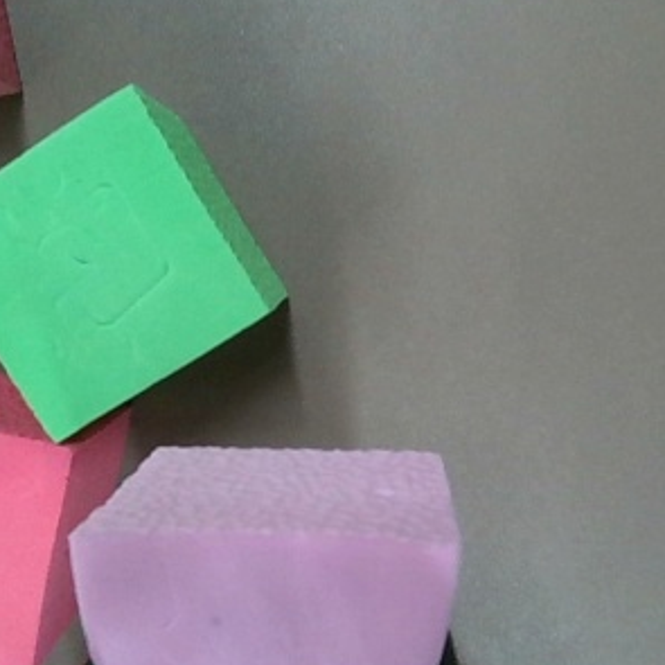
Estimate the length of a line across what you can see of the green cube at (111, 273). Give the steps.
Actual span: about 6.0 cm
Endpoints: (28, 148), (176, 370)
Span in pixels = sqrt((176 - 28)^2 + (370 - 148)^2) = 267 px
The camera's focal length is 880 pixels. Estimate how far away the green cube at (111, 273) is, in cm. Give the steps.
Depth = focal length * actual span / span in pixels = 880 * 6.0 / 267 = 19.8 cm
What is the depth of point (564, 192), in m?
0.256
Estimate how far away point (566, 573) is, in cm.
27.3
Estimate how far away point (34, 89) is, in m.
0.253
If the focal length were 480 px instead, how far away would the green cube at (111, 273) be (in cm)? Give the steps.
Depth = focal length * actual span / span in pixels = 480 * 6.0 / 267 = 10.8 cm
